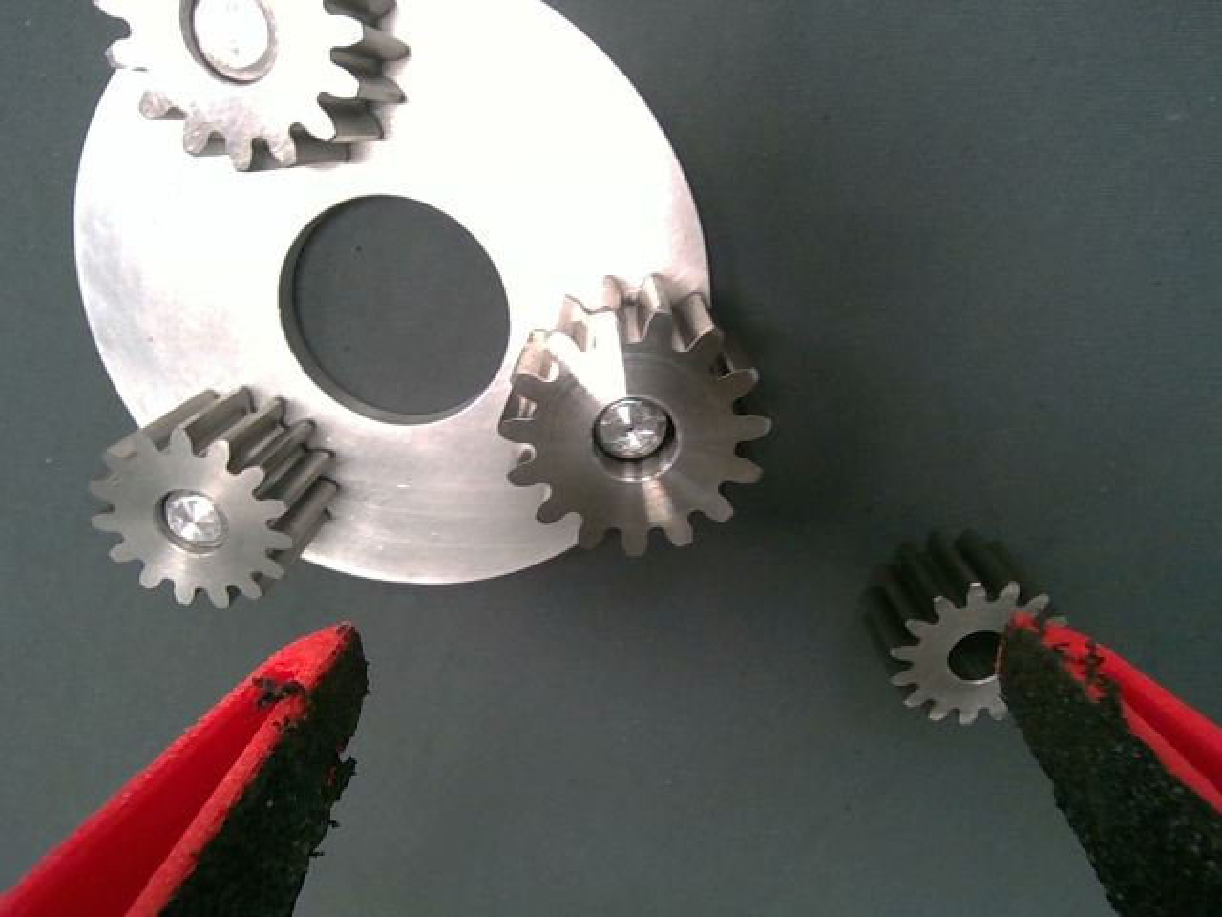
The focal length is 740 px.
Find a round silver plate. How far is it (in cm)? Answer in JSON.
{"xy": [520, 134], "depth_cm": 14.4}
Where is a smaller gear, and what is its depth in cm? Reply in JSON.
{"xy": [214, 491], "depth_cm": 14.6}
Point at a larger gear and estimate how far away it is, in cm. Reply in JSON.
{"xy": [273, 81], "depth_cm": 11.7}
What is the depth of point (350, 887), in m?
0.243
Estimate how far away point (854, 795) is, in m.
0.226
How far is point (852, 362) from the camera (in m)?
0.171
